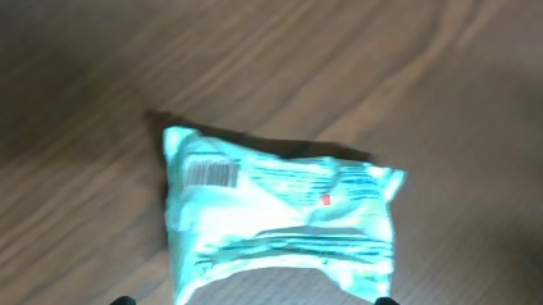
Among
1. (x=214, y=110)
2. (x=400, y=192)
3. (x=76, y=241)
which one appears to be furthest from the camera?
(x=400, y=192)

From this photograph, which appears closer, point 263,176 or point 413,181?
point 263,176

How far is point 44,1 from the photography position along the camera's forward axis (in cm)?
20.9

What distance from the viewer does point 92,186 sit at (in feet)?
0.67

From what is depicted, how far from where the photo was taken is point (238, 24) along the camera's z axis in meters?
0.23

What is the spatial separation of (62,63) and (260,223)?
0.13 metres

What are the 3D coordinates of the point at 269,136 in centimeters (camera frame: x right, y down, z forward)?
(-0.1, -0.8, 22.9)

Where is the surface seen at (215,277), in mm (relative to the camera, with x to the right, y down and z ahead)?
(-24, 54, 177)

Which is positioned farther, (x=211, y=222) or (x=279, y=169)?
(x=279, y=169)

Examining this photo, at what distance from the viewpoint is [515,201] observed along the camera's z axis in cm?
26.1

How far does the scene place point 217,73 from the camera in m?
0.23

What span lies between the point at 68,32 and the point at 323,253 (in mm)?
168

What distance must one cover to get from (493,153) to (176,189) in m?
0.19

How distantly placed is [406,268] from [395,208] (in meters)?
0.04

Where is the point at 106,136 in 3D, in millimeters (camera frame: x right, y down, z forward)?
(-84, -8, 209)

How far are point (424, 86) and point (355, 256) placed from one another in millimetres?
121

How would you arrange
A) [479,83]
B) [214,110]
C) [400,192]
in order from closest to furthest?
1. [214,110]
2. [400,192]
3. [479,83]

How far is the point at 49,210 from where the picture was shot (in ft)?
0.65

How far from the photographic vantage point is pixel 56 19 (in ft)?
0.69

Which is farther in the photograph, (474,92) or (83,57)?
(474,92)

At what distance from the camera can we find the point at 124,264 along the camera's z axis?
0.666 ft

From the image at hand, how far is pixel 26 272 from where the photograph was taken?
0.19 m

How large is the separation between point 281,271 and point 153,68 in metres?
0.13
